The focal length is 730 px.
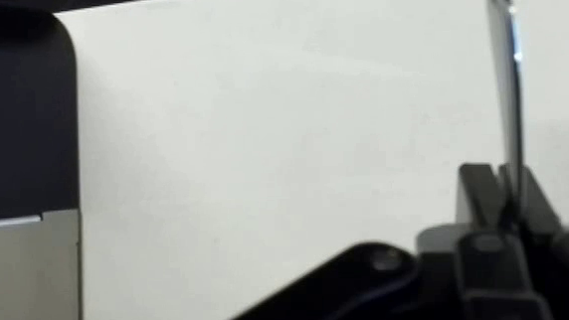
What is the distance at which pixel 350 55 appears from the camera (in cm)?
22.1

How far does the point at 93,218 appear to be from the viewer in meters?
0.300

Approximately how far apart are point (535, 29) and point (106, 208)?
0.181 meters

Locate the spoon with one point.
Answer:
(508, 79)

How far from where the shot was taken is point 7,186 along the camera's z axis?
0.917ft

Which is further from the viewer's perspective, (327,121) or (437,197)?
(327,121)

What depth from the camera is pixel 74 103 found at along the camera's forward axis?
301mm

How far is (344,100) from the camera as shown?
224 mm

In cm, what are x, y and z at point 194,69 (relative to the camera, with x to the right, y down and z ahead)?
(-3.1, -3.2, 26.2)

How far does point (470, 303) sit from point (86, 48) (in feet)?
0.760

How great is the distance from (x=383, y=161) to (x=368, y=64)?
30mm

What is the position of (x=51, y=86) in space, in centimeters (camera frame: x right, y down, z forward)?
(-9.0, -2.9, 29.4)

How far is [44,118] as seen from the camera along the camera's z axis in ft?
0.953

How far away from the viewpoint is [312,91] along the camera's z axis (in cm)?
23.1

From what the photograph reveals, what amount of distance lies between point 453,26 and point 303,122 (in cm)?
5.9

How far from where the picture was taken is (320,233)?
0.763 feet

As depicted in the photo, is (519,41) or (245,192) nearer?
(519,41)

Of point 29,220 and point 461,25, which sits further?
point 29,220
